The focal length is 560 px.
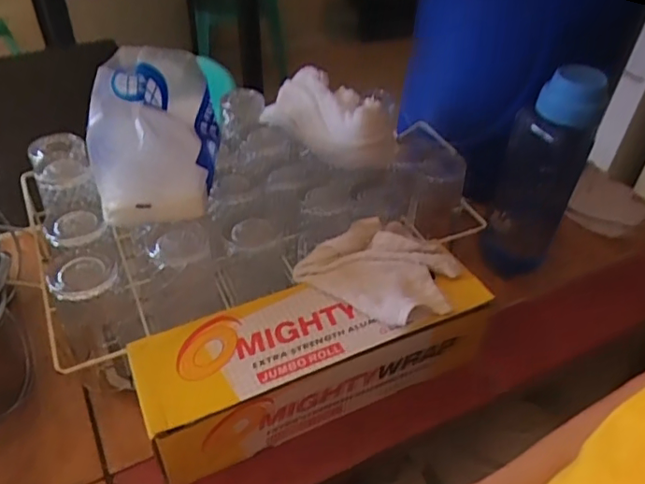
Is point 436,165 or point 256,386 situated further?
point 436,165

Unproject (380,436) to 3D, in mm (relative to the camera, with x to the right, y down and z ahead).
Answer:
(62, 205, 591)

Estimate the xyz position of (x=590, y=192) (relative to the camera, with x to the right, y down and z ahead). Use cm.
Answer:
(41.3, -7.7, 86.4)

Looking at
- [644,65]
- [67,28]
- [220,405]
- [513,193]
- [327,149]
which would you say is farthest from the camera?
[67,28]

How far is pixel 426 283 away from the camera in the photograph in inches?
23.13

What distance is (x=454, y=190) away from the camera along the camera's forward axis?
666 millimetres

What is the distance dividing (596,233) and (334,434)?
48.4 centimetres

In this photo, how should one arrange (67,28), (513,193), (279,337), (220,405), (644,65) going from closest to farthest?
(220,405) < (279,337) < (513,193) < (644,65) < (67,28)

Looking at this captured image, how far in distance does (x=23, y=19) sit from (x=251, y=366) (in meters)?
2.443

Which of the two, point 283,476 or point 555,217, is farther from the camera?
point 555,217

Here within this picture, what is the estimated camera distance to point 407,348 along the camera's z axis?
572 millimetres

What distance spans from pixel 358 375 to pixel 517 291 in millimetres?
296

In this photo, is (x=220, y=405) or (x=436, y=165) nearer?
(x=220, y=405)

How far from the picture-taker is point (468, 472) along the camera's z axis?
1.147m

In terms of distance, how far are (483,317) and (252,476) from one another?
0.954ft

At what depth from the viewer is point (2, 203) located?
4.268 feet

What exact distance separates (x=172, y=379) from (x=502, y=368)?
0.419 m

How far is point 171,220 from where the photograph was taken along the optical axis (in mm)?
556

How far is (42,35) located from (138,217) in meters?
2.385

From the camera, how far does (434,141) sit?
0.791m

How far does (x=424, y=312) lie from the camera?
0.558m

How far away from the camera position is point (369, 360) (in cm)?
55.1

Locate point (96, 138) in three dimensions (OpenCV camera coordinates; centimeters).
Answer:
(-20.8, -9.5, 51.5)
